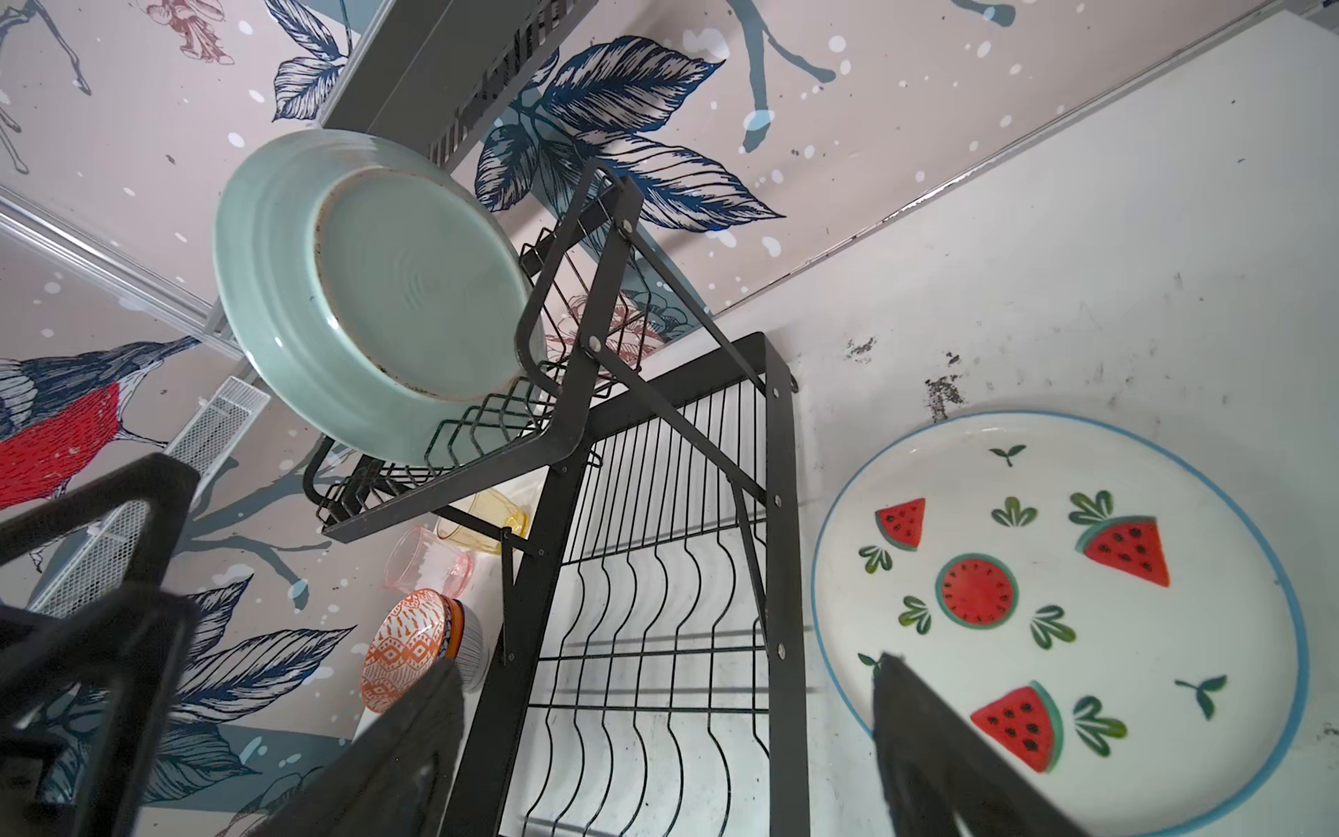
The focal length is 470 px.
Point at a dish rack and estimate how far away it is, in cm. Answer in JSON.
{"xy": [639, 713], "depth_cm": 37.2}
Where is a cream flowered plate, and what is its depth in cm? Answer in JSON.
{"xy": [1034, 556], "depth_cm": 26.2}
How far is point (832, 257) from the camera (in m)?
0.52
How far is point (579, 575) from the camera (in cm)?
49.0
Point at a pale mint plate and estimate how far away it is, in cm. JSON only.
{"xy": [374, 289], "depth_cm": 25.1}
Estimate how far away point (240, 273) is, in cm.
21.3
